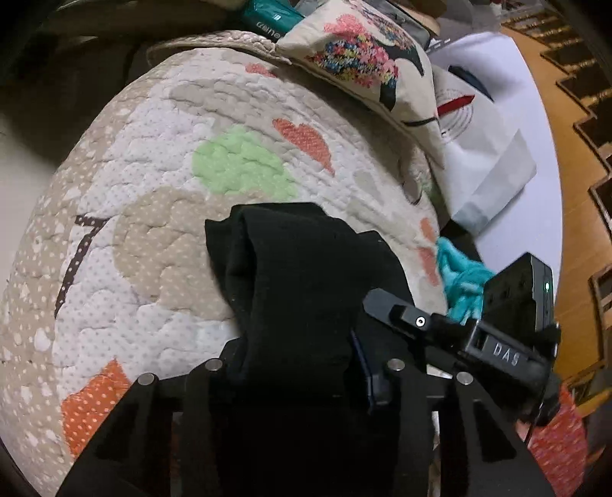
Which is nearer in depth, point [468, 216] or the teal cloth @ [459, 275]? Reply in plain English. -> The nearer one is the teal cloth @ [459, 275].
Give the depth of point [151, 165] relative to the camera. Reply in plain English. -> Around 126 millimetres.
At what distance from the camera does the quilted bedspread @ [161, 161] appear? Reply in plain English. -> Maybe 132 millimetres.
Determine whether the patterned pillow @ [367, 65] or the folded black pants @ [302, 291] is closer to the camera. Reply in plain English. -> The folded black pants.
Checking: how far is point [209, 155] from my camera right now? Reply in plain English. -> 160 millimetres or so.
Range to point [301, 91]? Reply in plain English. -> Roughly 275 millimetres from the viewpoint.
